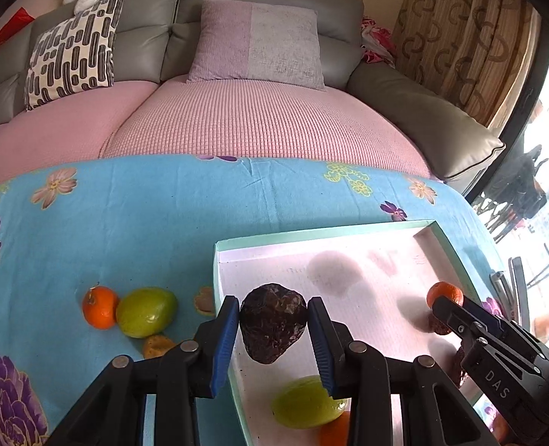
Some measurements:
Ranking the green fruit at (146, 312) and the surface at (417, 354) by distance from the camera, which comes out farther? Of the green fruit at (146, 312) and the surface at (417, 354), the one sitting further away is the surface at (417, 354).
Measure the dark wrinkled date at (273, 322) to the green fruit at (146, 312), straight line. distance from the dark wrinkled date at (273, 322) to the green fruit at (146, 312) is roughly 4.0 inches
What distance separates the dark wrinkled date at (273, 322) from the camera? In camera coordinates, the dark wrinkled date at (273, 322) has a depth of 3.9 inches.
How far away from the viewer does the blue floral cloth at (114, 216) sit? The range from the camera to the blue floral cloth at (114, 216) is 8.4 inches.
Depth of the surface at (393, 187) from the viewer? The camera sees the surface at (393, 187) at a depth of 14.1 inches.
